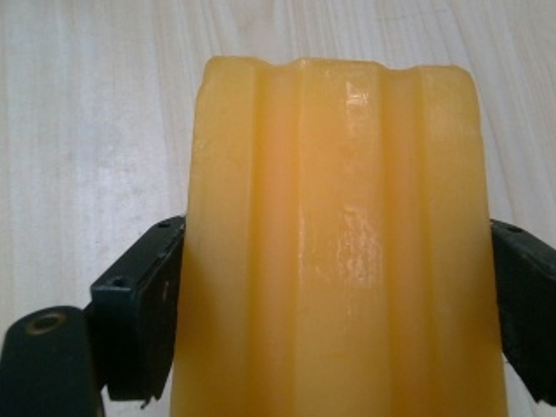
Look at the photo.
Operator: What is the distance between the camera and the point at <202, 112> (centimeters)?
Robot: Depth: 8.4 cm.
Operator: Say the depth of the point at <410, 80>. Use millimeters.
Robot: That's 84 mm.
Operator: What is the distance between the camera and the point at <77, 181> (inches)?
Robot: It's 8.1 in away.
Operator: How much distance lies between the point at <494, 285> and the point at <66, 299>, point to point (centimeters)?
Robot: It's about 19.5 cm.
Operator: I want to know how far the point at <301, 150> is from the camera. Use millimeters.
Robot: It's about 79 mm away.
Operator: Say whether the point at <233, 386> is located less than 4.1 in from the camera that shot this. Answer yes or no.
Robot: Yes
